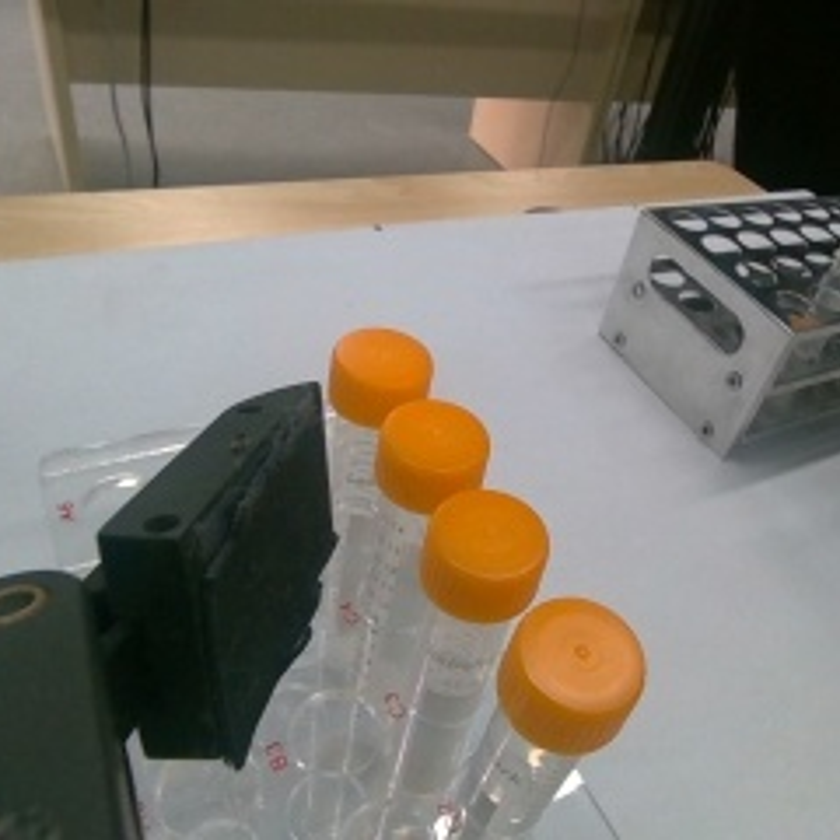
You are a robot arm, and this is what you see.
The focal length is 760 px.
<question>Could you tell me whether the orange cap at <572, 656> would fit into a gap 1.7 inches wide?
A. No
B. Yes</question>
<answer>B</answer>
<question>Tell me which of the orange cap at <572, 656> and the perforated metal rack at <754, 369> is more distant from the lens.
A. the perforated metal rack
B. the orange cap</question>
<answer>A</answer>
